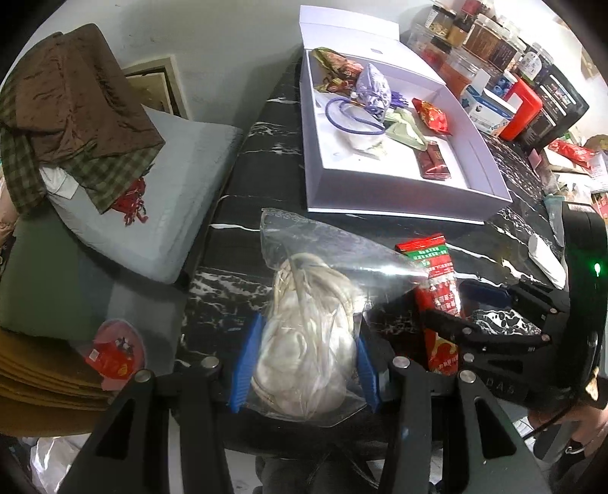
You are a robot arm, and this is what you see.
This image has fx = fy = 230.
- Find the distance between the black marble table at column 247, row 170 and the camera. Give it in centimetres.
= 20.8
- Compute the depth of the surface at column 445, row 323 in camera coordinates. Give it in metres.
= 0.132
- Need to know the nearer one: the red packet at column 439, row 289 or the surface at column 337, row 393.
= surface at column 337, row 393
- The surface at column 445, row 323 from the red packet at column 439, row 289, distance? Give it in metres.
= 0.039
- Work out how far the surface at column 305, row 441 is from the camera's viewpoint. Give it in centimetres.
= 14.2
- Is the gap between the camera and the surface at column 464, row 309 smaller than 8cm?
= No
